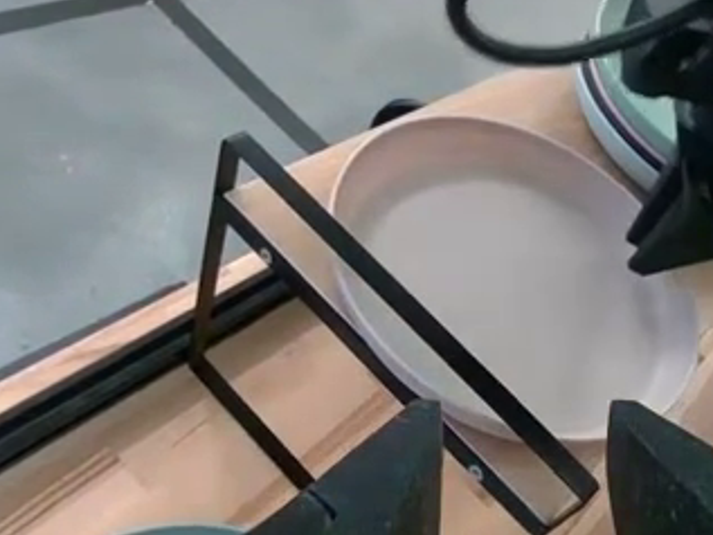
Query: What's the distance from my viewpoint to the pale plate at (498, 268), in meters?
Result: About 0.35 m
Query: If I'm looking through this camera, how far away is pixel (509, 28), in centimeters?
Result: About 251 cm
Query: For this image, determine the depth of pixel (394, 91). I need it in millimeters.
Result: About 2122 mm
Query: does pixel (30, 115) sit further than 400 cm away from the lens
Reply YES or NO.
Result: NO
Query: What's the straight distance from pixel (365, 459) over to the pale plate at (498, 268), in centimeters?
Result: About 28 cm
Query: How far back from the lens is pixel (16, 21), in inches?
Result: About 74 in
